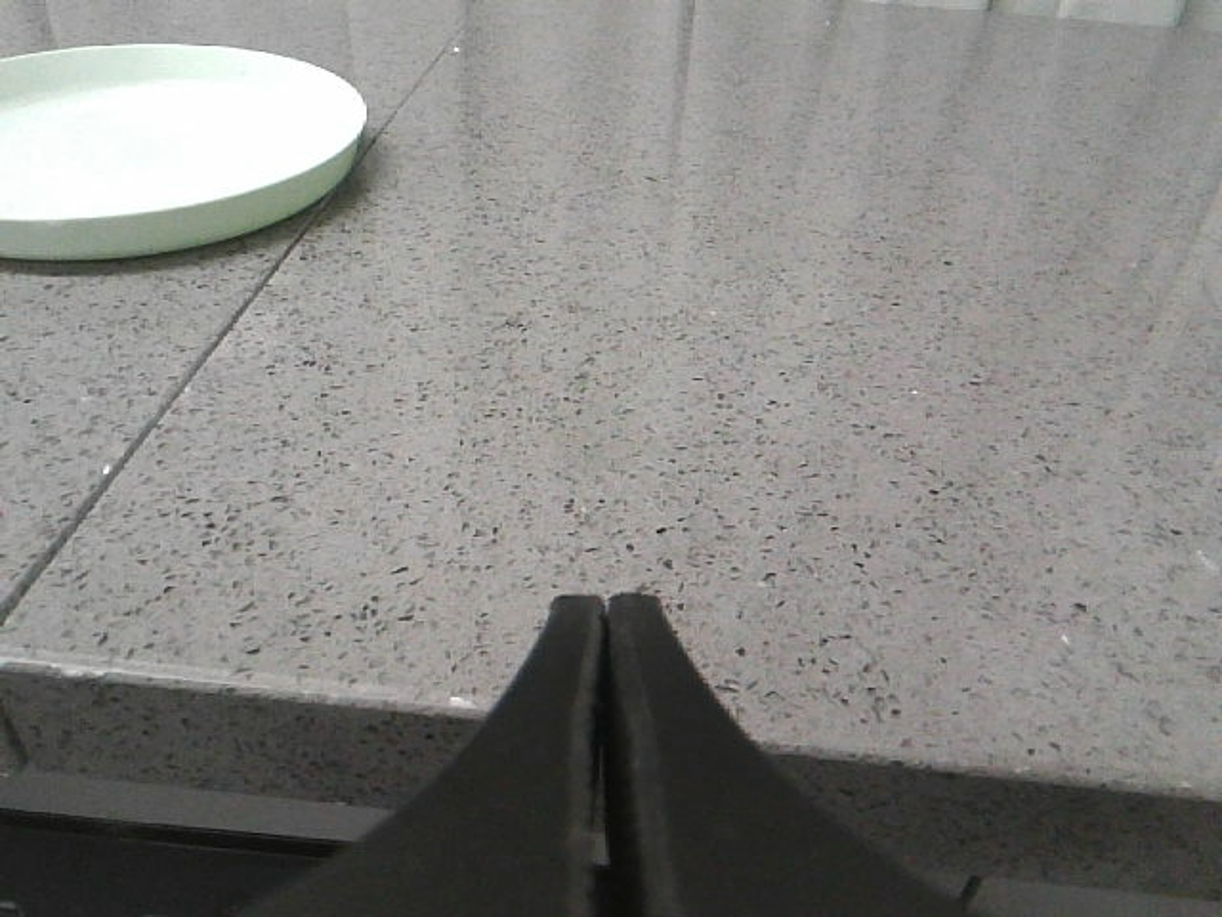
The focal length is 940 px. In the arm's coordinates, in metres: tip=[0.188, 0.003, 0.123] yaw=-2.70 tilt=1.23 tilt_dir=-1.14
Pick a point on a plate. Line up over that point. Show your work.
Plate: pixel (153, 146)
Where the gripper would land: (583, 870)
Offset right in the picture: about -0.184 m
Offset up in the picture: about 0.303 m
Picture right, in the arm's axes = (cos(yaw), sin(yaw)) = (cos(-2.70), sin(-2.70)) = (-0.904, -0.427)
Picture up, in the arm's axes = (-sin(yaw), cos(yaw)) = (0.427, -0.904)
Move = offset right * picture right + offset up * picture up = -0.184 * (-0.904, -0.427) + 0.303 * (0.427, -0.904) = (0.296, -0.195) m
Target = tip + move = (0.188, 0.003) + (0.296, -0.195) = (0.484, -0.192) m
Length of the move = sqrt(0.296^2 + (-0.195)^2) = 0.354 m
Lined up already (within 0.02 m)? 0.354 >= 0.02, so no
